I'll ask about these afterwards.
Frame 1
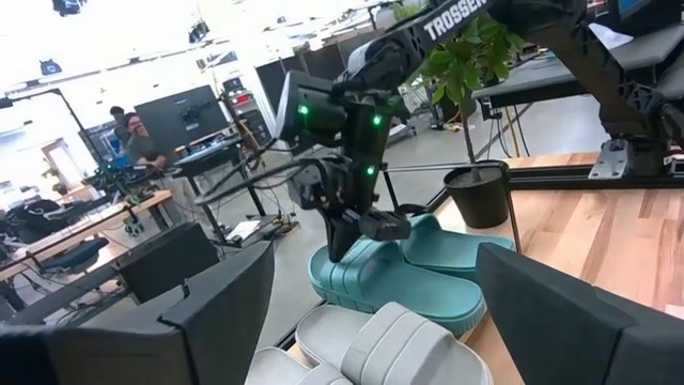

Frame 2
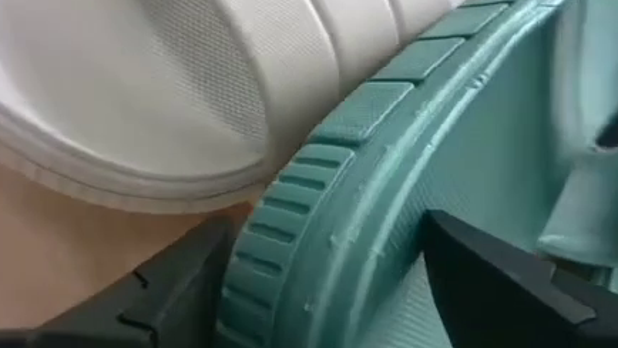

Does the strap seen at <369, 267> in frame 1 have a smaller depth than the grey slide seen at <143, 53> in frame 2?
Nope.
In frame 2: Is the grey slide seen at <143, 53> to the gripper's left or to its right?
Left.
